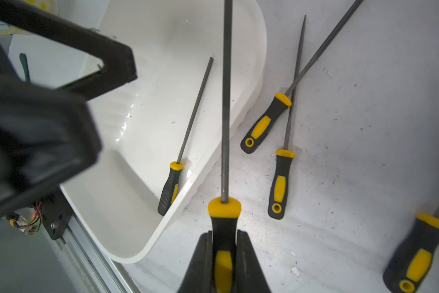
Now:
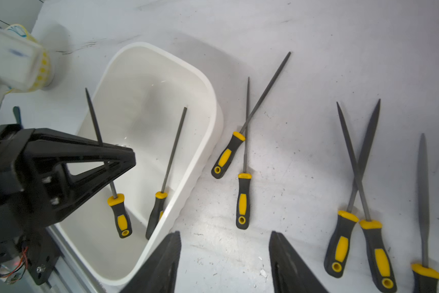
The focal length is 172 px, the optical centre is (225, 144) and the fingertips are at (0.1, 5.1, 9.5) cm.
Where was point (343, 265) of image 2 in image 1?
[417, 285]
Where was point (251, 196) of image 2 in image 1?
[290, 180]
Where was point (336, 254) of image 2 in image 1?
[408, 269]
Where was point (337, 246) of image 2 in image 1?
[412, 260]
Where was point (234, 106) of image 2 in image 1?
[279, 58]
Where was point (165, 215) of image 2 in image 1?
[184, 191]
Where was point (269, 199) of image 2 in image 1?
[314, 187]
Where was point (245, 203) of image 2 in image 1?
[284, 187]
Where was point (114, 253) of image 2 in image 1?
[125, 225]
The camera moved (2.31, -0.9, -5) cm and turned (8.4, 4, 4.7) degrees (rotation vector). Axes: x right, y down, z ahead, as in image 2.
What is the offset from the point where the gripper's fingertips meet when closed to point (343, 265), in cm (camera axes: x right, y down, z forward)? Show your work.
Same point in image 1: (417, 285)
Lens distortion: small
Without the rotation = (417, 285) rotated by (-8.4, -4, -4.7) degrees = (426, 301)
Parallax in x = 426 − 343 = 83 px
Pixels from centre = 426 − 225 = 201 px
Depth = (focal length × move right − pixels from centre × move ahead) ÷ parallax = (172 × 2.31 − 201 × (-5)) ÷ 83 = (397.32 − (-1005)) ÷ 83 = 1402.32 ÷ 83 = 16.9 cm
Right of the camera ≈ 11.7 cm
Down from the camera ≈ 11.1 cm
Offset = (right, down, depth) − fingertips = (11.7, 11.1, 16.9) − (0.1, 5.1, 9.5) = (11.6, 6.0, 7.4) cm
Between the fingers? no
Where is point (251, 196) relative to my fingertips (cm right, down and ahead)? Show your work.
Same point in image 1: (290, 180)
Lens distortion: small
Without the rotation = (290, 180) rotated by (-8.4, -4, -4.7) degrees = (283, 201)
Parallax in x = 283 − 251 = 32 px
Pixels from centre = 283 − 225 = 58 px
Depth = (focal length × move right − pixels from centre × move ahead) ÷ parallax = (172 × 2.31 − 58 × (-5)) ÷ 32 = (397.32 − (-290)) ÷ 32 = 687.32 ÷ 32 = 21.5 cm
Right of the camera ≈ 3.2 cm
Down from the camera ≈ 6.1 cm
Offset = (right, down, depth) − fingertips = (3.2, 6.1, 21.5) − (0.1, 5.1, 9.5) = (3.1, 1.0, 12.0) cm
Between the fingers? no
